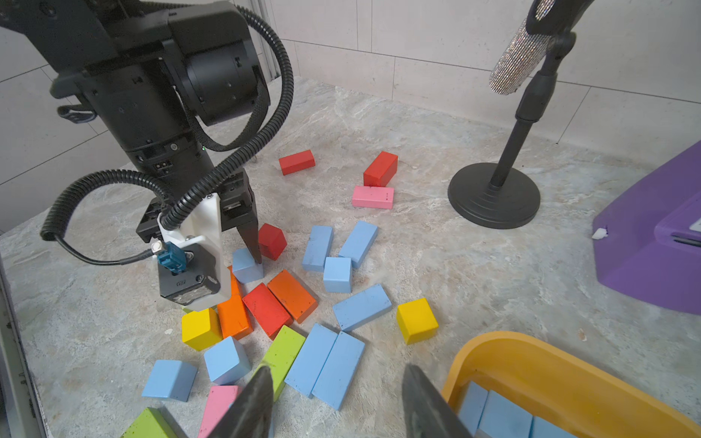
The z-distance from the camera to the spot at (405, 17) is 19 inches.
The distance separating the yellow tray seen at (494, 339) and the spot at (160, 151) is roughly 12 inches.
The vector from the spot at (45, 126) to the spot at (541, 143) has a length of 36 inches.
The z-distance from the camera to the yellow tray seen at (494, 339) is 8 inches.
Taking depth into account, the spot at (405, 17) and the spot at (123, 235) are 24 inches apart.
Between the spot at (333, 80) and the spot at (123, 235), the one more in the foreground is the spot at (123, 235).
